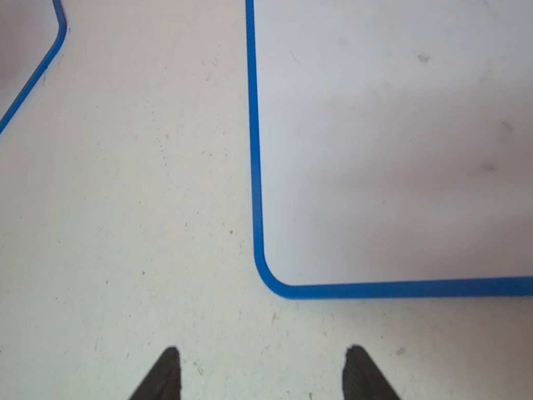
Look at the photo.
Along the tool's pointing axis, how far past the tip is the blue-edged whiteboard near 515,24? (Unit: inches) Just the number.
3.5
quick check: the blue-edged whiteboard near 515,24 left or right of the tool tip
right
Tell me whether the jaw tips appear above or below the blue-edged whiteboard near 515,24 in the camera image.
below
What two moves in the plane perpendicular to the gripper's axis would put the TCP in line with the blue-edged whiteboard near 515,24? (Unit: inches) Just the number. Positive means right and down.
(3.9, -2.9)
